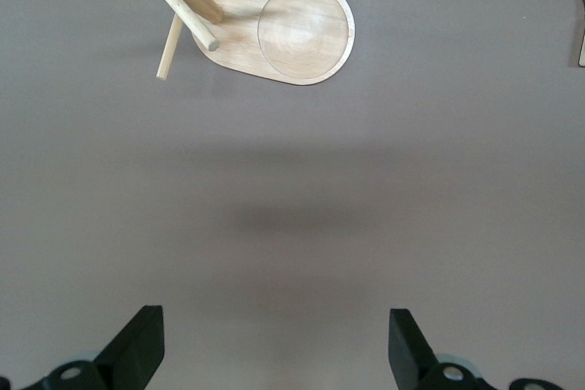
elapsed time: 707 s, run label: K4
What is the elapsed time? 707 s
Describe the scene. A plain grey surface fills most of the view, with soft shadows across it. A pale wooden object with a rounded base and rod-like pegs is partly visible at the top. Two dark gripper fingers reach in from the bottom corners.
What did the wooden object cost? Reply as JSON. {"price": null, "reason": "The price can't be told from the photo."}
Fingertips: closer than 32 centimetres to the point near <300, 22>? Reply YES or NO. NO
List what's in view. Pale wooden object with pegs, two black gripper fingers, grey surface
